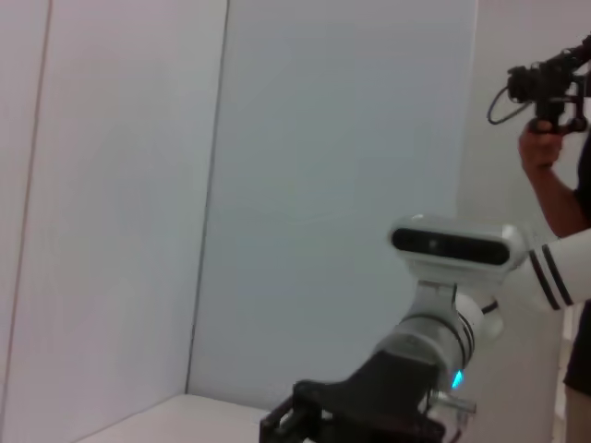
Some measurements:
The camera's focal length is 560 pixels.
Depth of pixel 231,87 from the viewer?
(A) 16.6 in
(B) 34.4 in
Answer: (B) 34.4 in
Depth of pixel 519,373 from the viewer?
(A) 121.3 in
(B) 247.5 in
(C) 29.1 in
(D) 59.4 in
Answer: (D) 59.4 in
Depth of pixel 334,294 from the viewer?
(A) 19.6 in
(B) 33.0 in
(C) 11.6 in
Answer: (B) 33.0 in
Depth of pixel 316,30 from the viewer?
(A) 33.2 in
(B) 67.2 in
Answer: (A) 33.2 in
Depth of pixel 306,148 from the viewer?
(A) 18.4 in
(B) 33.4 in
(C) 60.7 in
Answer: (B) 33.4 in
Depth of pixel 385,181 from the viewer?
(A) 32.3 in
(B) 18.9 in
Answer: (A) 32.3 in
